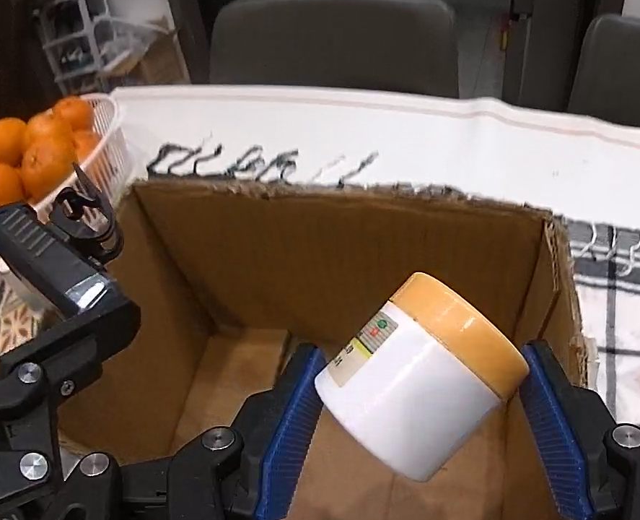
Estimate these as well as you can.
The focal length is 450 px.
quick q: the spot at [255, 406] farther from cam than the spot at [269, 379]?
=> no
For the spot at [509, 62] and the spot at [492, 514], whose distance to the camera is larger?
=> the spot at [509, 62]
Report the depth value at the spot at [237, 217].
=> 230 mm
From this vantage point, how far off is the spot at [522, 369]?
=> 92 mm
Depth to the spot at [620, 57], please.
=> 426 mm
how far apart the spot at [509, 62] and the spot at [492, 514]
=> 1603 mm
